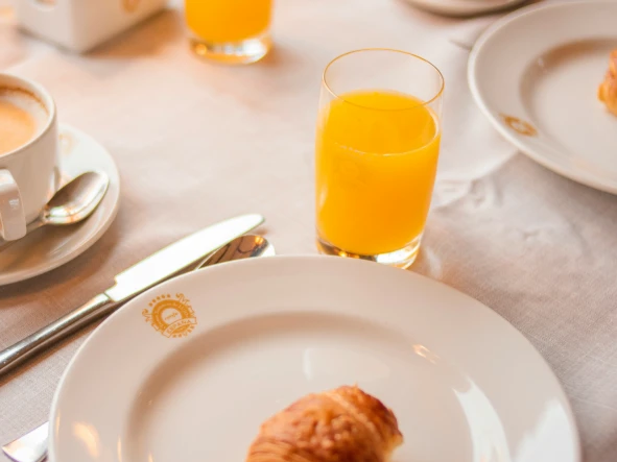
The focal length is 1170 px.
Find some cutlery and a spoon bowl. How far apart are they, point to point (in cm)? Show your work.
Cutlery: at (100, 305), depth: about 56.5 cm
Spoon bowl: at (76, 199), depth: about 61.8 cm
Offset across the image: about 5.7 cm
Depth offset = 61.8 - 56.5 = 5.3 cm
Straight-line distance = sqrt(offset across the image^2 + depth offset^2) = sqrt(5.7^2 + 5.3^2) = 7.8 cm
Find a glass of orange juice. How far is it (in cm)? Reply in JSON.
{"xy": [377, 153], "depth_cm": 56.3}
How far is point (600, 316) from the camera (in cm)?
56.6
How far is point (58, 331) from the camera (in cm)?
55.5
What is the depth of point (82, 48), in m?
0.782
